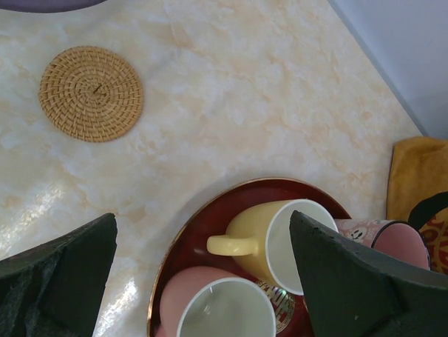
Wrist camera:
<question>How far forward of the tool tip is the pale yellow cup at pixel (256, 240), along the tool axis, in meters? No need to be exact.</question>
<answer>0.04 meters</answer>
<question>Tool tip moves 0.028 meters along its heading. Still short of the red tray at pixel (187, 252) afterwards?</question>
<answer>Yes</answer>
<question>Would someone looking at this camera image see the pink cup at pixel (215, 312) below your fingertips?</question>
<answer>Yes</answer>
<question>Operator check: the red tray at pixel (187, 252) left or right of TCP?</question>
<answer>Left</answer>
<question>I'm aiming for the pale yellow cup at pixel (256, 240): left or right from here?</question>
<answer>Right</answer>
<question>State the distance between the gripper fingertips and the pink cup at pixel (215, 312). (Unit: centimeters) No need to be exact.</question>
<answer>18 centimeters</answer>
